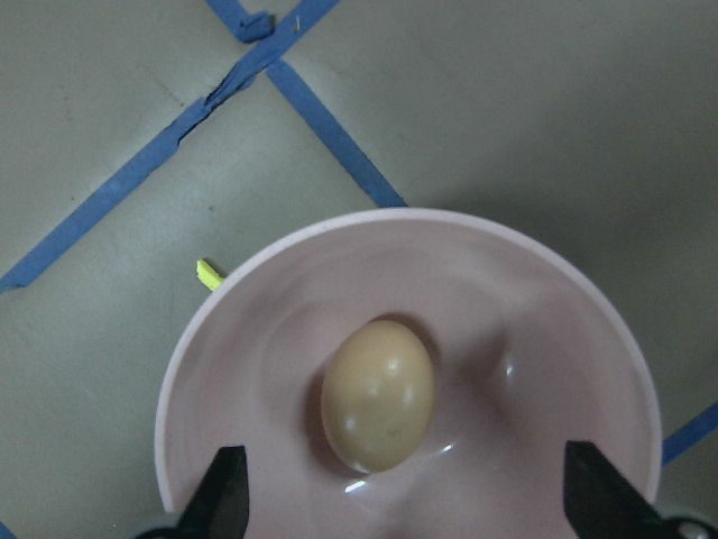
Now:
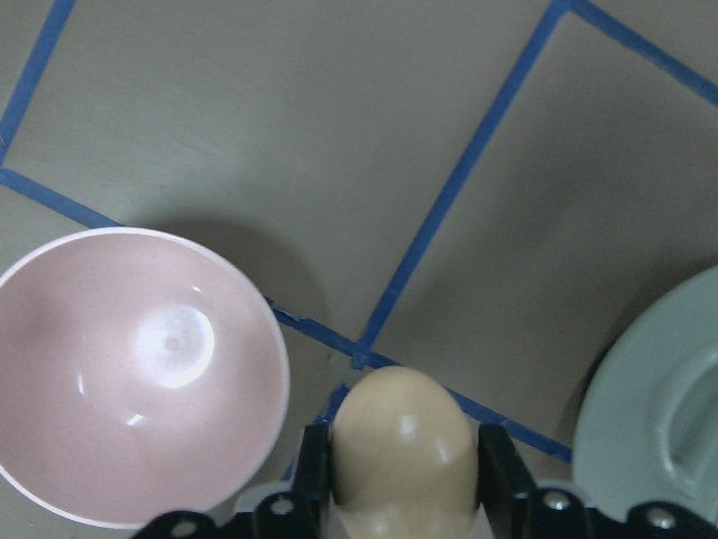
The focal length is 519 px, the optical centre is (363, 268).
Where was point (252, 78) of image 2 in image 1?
[668, 80]
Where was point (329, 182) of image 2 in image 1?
[696, 256]
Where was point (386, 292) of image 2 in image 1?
[696, 426]
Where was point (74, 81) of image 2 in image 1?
out of view
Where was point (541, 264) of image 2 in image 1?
out of view
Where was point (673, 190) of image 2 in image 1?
out of view
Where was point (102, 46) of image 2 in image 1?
out of view
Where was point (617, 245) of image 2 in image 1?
out of view
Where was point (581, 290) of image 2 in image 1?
out of view
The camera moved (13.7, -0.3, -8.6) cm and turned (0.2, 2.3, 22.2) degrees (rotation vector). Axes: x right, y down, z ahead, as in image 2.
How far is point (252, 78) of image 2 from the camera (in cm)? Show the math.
Same point in image 1: (668, 80)
Lens distortion: small
Without the rotation = (668, 80) rotated by (-0.2, -2.3, -22.2) degrees = (550, -10)
Shift in x = 550 - 252 = 298 px
Pixels from centre = 550 - 363 = 187 px
Depth = (focal length × move right - pixels from centre × move ahead) / shift = (519 × 13.7 - 187 × (-8.6)) / 298 = (7110.3 - (-1608.2)) / 298 = 8718.5 / 298 = 29.3 cm
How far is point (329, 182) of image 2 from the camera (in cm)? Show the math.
Same point in image 1: (696, 256)
Lens distortion: small
Without the rotation = (696, 256) rotated by (-0.2, -2.3, -22.2) degrees = (640, 140)
Shift in x = 640 - 329 = 311 px
Pixels from centre = 640 - 363 = 277 px
Depth = (focal length × move right - pixels from centre × move ahead) / shift = (519 × 13.7 - 277 × (-8.6)) / 311 = (7110.3 - (-2382.2)) / 311 = 9492.5 / 311 = 30.5 cm
